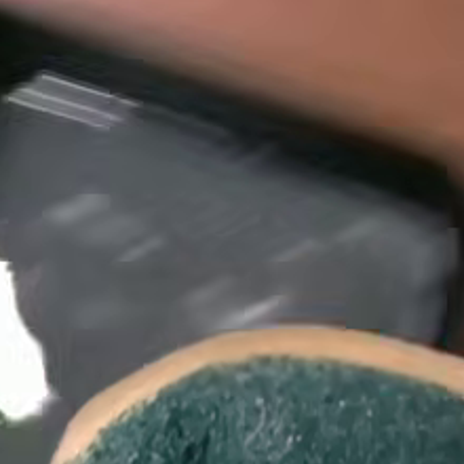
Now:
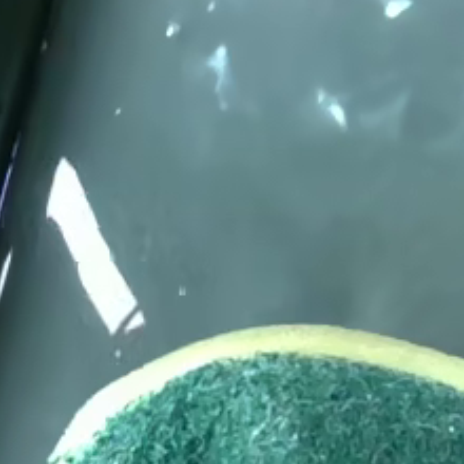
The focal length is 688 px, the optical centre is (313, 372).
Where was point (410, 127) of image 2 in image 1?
[142, 324]
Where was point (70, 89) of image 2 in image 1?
out of view
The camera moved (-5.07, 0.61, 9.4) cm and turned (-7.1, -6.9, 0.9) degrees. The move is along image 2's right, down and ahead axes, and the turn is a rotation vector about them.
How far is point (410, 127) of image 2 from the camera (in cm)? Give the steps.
In image 1: (142, 324)
Lens distortion: small
Without the rotation = (142, 324) rotated by (7.1, 6.9, -0.9) degrees = (225, 241)
Parallax in x = 225 − 410 = -185 px
Pixels from centre = 225 − 313 = -88 px
Depth = (focal length × move right − pixels from centre × move ahead) ÷ parallax = (688 × (-5.07) − (-88) × 9.4) ÷ (-185) = (-3488.16 − (-827.2)) ÷ (-185) = -2660.96 ÷ (-185) = 14.4 cm
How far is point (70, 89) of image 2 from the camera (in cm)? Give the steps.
In image 1: out of view, so can't triangulate
Depth by eye ≈ 14.3 cm
